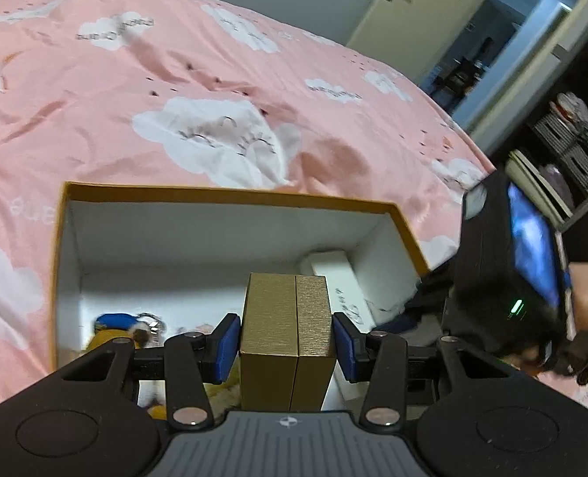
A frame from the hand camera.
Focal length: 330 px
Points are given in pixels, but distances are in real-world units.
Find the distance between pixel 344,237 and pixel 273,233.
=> ~8.5 centimetres.
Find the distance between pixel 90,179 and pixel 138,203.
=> ~13.6 centimetres.
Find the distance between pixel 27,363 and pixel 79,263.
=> ~9.9 centimetres.
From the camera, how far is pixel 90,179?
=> ~28.7 centimetres.
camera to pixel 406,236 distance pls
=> ~30.5 centimetres.
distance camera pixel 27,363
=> ~16.9 centimetres.
